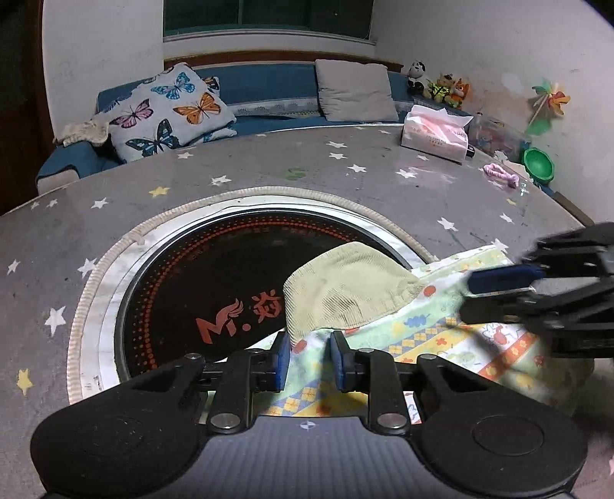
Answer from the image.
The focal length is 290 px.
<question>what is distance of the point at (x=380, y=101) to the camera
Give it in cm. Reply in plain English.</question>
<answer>The point at (x=380, y=101) is at a depth of 174.9 cm.</answer>
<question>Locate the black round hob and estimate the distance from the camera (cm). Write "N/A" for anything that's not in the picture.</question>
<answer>(x=207, y=292), 20.5 cm</answer>
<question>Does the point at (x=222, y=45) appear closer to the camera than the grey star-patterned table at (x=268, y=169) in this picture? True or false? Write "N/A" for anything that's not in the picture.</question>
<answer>false</answer>
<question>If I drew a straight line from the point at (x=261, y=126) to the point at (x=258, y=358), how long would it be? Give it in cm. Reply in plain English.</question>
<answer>From the point at (x=261, y=126) to the point at (x=258, y=358) it is 159.6 cm.</answer>
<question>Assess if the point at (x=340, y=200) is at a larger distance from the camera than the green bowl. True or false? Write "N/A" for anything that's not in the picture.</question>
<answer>false</answer>
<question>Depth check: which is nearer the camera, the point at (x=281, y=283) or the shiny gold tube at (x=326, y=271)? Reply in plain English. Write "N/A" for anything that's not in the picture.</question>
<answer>N/A</answer>
